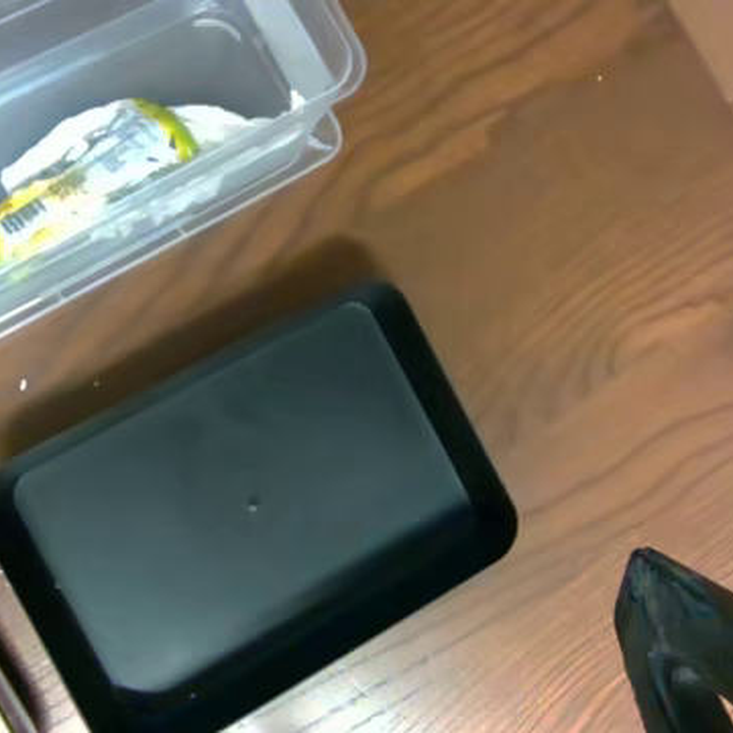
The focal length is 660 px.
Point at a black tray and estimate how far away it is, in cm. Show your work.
Location: (245, 518)
Edge pixels: (42, 633), (463, 411)
Apparent size = sqrt((463 - 42)**2 + (633 - 411)**2) = 476 px
Real size ~ 27.9 cm
Depth = focal length * real size / apparent size = 660 * 27.9 / 476 = 38.7 cm
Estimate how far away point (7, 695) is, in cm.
38.1
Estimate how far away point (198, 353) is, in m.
0.41
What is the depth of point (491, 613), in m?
0.43
